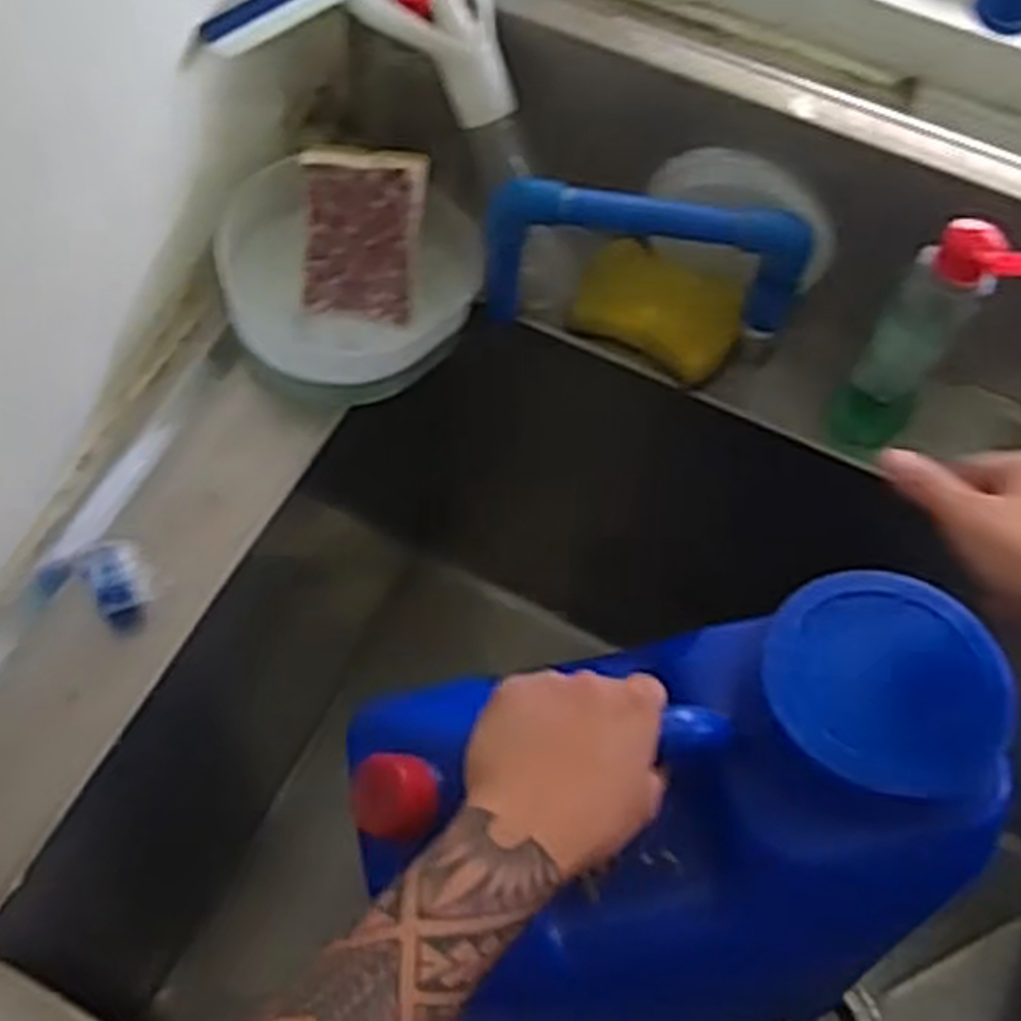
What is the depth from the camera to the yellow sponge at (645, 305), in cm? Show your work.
Edge pixels: (581, 268), (739, 345)
True size parallel to the image plane ≈ 11.0 cm
Size in the image = √((739 - 581)² + (345 - 268)²) = 176 px
Focal length ≈ 1180 px
Distance from the camera = focal length × true size / size in the image = 1180 × 11.0 / 176 = 73.8 cm
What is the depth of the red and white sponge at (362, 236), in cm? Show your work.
Edge pixels: (363, 150), (363, 323)
True size parallel to the image plane ≈ 10.2 cm
Size in the image = 323 - 150 = 173 px
Distance from the camera = focal length × true size / size in the image = 1180 × 10.2 / 173 = 69.6 cm
